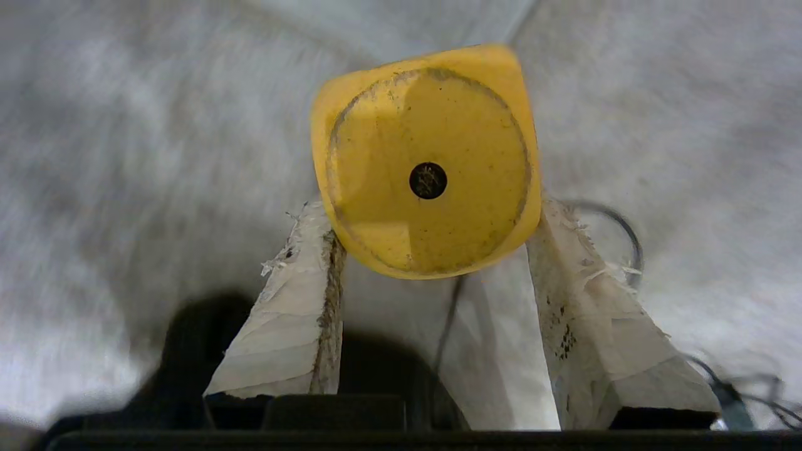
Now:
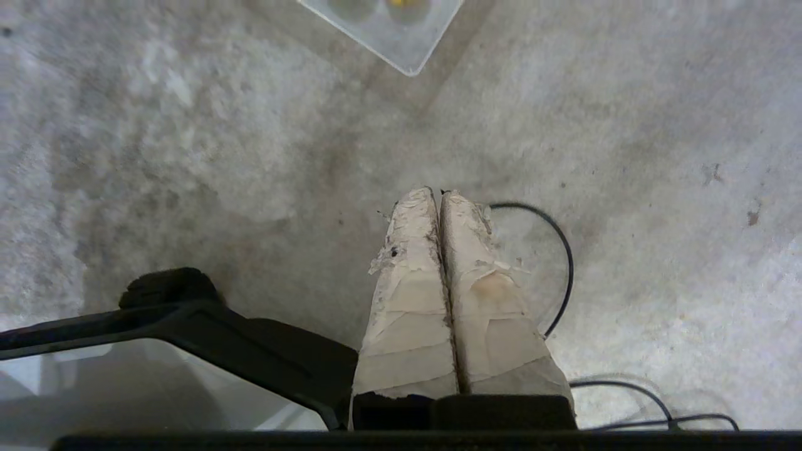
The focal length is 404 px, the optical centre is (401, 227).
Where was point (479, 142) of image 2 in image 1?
[539, 139]
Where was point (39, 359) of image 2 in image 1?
out of view
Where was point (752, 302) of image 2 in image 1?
out of view
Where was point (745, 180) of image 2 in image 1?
out of view
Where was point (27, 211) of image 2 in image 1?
[30, 242]
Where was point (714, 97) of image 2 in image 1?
out of view
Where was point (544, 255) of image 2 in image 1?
[606, 254]
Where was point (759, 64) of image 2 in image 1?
out of view
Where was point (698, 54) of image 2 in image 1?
out of view
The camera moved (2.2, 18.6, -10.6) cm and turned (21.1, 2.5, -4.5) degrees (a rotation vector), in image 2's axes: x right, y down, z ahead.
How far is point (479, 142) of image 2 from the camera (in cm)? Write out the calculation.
Same point in image 1: (539, 139)
Lens distortion: small
Corrected for the turn = (539, 139) rotated by (-21.1, -2.5, 4.5) degrees = (519, 300)
Disparity in y = 300 − 142 = 158 px
Pixels from centre = 300 − 227 = 73 px
Depth = (focal length × move down − pixels from centre × move ahead) ÷ disparity = (404 × 18.6 − 73 × (-10.6)) ÷ 158 = (7514.4 − (-773.8)) ÷ 158 = 8288.2 ÷ 158 = 52.5 cm
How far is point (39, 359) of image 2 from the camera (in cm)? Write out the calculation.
Same point in image 1: out of view, so can't triangulate
Depth by eye ≈ 32.4 cm
